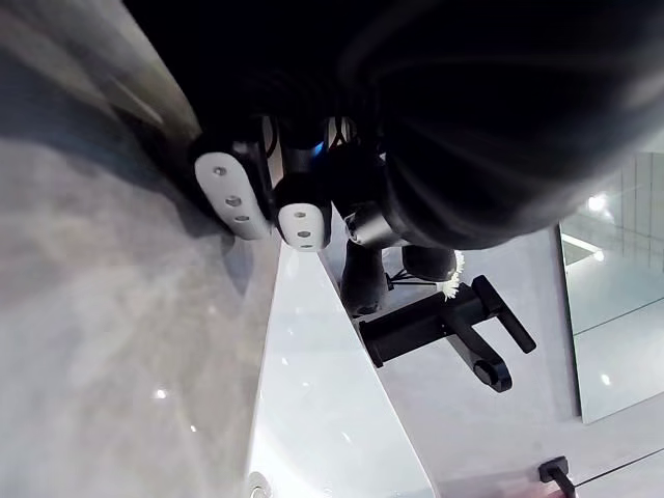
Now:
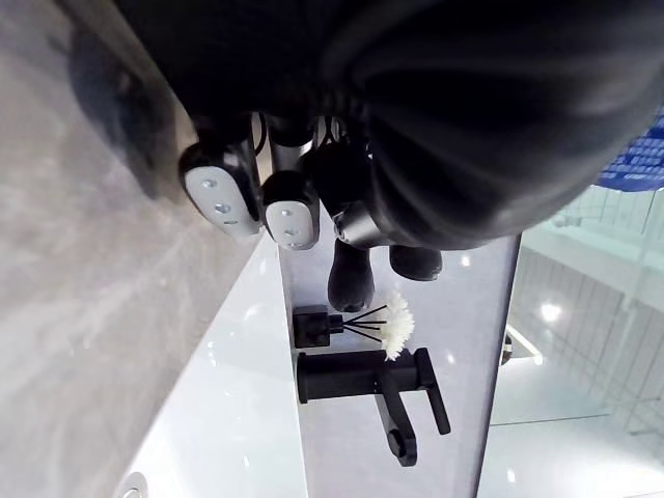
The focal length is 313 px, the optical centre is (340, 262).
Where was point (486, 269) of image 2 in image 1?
hidden
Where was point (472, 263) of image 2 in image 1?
hidden
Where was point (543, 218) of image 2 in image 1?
moved
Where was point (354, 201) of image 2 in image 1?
on the gripper
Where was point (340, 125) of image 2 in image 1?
on the gripper
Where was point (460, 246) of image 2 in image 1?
on the gripper
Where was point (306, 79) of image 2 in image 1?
on the gripper
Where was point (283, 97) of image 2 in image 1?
on the gripper
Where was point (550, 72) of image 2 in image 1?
on the gripper
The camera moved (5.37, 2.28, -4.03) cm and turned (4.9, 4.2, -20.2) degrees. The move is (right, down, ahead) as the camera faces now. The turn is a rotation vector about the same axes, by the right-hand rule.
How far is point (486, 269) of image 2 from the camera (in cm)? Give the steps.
Match in image 1: hidden, so can't triangulate
Estimated depth ≈ 42.7 cm
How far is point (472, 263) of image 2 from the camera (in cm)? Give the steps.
Match in image 1: hidden, so can't triangulate
Estimated depth ≈ 42.2 cm
